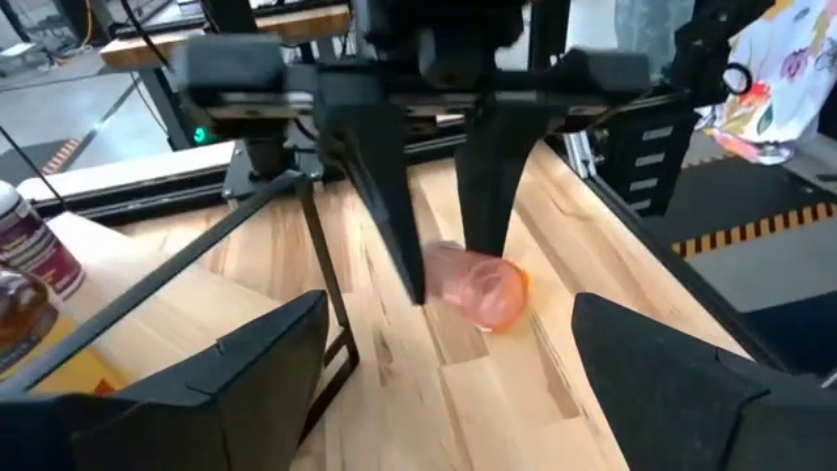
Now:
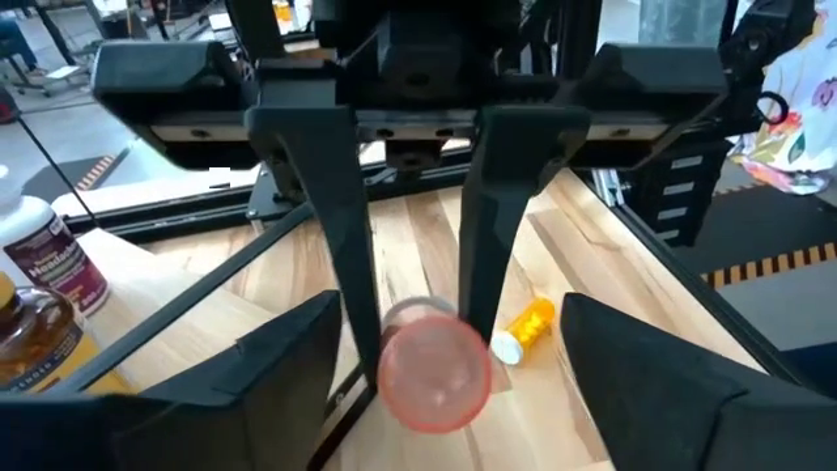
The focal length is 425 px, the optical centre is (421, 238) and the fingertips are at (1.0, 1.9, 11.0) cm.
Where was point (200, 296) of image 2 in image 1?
[175, 271]
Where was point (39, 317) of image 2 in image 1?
[13, 298]
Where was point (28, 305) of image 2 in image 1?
[2, 287]
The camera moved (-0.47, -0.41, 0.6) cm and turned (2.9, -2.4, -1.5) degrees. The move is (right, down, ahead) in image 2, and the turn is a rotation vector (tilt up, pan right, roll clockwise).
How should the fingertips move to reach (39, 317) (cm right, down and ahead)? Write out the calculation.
In image 1: (13, 298)
Lens distortion: small
Corrected for the turn = (13, 298) rotated by (-2.9, 2.4, 1.5) degrees = (41, 307)
Parallax in y = 307 - 317 = -10 px
Pixels from centre = 307 - 238 = 69 px
Depth = (focal length × move down - pixels from centre × move ahead) / parallax = (425 × (-0.41) - 69 × 0.6) / (-10) = (-174.25 - 41.4) / (-10) = -215.65 / (-10) = 21.6 cm
Right of the camera ≈ -19.7 cm
Down from the camera ≈ 4.0 cm
Offset = (right, down, depth) - fingertips = (-19.7, 4.0, 21.6) - (1.0, 1.9, 11.0) = (-20.7, 2.1, 10.6) cm
Between the fingers? no
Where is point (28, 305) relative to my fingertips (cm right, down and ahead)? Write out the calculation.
In image 1: (2, 287)
Lens distortion: small
Corrected for the turn = (2, 287) rotated by (-2.9, 2.4, 1.5) degrees = (32, 296)
Parallax in y = 296 - 305 = -9 px, too small to triangulate
Estimated depth ≈ 21.6 cm
Right of the camera ≈ -20.3 cm
Down from the camera ≈ 3.5 cm
Offset = (right, down, depth) - fingertips = (-20.3, 3.5, 21.6) - (1.0, 1.9, 11.0) = (-21.3, 1.6, 10.6) cm
Between the fingers? no
